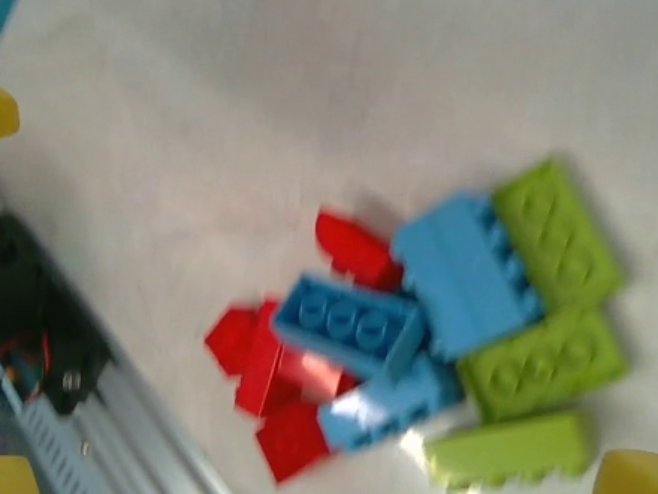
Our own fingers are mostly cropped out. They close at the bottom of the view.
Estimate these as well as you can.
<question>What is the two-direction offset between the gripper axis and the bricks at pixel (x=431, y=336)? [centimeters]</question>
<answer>right: 5.4 cm / down: 7.2 cm</answer>
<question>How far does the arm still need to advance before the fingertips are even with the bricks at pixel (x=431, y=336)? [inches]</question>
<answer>around 6.0 in</answer>
